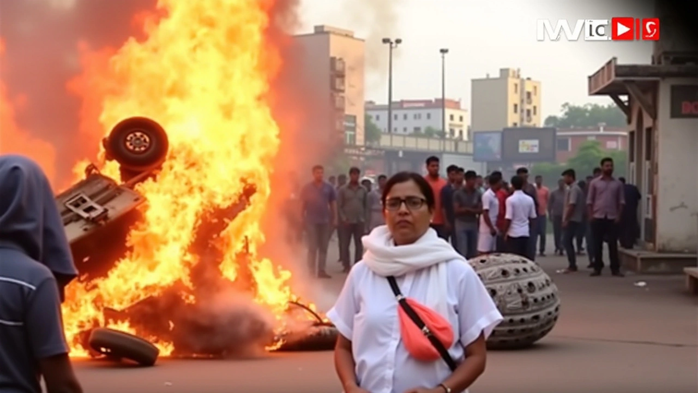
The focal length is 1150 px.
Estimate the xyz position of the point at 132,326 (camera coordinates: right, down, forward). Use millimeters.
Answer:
(-1831, 1094, 9719)

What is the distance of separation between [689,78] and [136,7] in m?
9.54

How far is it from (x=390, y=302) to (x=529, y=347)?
672 centimetres

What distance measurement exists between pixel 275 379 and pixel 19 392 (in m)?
5.45

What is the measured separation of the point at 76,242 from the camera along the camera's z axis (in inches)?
384

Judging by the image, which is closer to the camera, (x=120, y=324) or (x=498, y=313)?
(x=498, y=313)

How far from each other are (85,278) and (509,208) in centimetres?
682

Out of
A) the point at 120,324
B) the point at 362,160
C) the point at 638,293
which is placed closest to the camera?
the point at 120,324

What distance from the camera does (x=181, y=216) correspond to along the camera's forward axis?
10211 millimetres

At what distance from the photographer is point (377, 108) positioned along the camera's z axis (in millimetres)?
62125

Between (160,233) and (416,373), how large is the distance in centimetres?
661

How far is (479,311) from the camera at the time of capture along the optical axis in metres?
3.96

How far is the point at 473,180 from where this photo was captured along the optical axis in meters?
16.9

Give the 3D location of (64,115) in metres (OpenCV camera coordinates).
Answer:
(-3.25, -0.92, 13.12)

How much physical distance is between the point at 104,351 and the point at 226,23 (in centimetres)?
371

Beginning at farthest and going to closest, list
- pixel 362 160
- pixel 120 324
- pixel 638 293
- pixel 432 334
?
pixel 362 160 > pixel 638 293 > pixel 120 324 > pixel 432 334

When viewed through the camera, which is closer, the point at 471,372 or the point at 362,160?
the point at 471,372

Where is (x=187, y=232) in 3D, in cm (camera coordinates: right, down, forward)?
(-142, 32, 1016)

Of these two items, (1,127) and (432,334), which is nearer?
(432,334)

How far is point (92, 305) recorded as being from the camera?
9.90m

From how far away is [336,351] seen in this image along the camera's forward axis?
4.18 metres

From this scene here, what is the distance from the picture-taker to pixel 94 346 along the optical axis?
9117 mm

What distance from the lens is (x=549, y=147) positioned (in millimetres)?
61406
